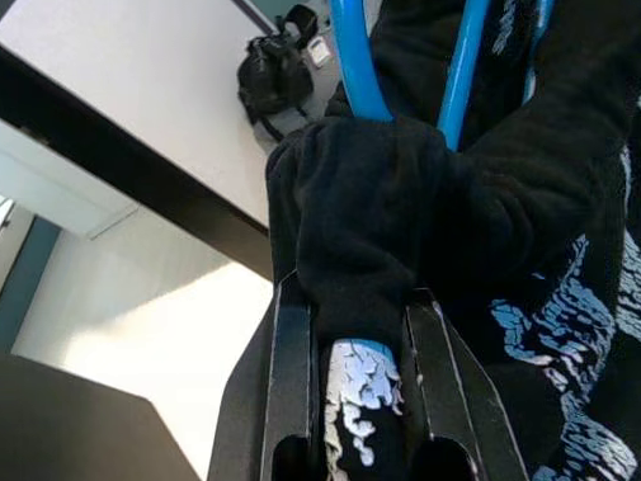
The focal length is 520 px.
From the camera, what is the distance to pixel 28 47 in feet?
3.065

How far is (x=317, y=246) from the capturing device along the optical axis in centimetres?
8.3

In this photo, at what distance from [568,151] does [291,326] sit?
8.4cm

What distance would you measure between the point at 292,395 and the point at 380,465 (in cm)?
1.4

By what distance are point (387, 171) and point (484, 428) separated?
0.140ft

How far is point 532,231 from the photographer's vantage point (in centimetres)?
11.1

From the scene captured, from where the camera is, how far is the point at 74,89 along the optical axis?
0.974m

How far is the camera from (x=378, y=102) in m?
0.102

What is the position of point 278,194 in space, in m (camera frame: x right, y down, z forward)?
(-0.008, -0.009, 0.099)

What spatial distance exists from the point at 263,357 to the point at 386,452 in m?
0.021

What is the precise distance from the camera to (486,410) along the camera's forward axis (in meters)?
0.071

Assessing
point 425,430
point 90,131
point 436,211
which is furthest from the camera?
point 90,131

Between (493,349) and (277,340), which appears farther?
(493,349)

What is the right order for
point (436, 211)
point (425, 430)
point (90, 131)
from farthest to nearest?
point (90, 131)
point (436, 211)
point (425, 430)

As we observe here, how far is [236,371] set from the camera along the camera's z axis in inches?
2.98

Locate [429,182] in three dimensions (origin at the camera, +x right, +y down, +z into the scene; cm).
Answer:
(1.9, -1.0, 8.9)

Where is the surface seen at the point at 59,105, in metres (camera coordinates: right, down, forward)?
(-0.514, -0.265, 0.972)

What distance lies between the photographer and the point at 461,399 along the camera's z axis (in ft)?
0.231

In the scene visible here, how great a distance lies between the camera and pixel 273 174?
0.326ft

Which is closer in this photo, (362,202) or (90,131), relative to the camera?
(362,202)

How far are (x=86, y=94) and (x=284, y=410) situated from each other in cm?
107.8

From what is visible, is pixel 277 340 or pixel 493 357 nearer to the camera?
pixel 277 340
